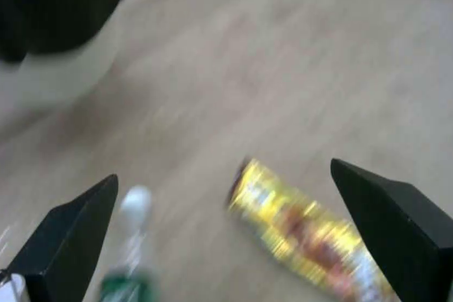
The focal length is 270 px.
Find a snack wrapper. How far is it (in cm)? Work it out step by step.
Pixel: (317, 245)
Edge pixels: (298, 274), (336, 218)
Size in pixels = sqrt((336 - 298)**2 + (274 - 218)**2) = 68 px
Physical size ~ 7.6 cm
Depth = focal length * physical size / size in pixels = 270 * 7.6 / 68 = 30.2 cm
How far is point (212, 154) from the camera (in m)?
0.414
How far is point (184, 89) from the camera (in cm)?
51.0
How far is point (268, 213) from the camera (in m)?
0.333
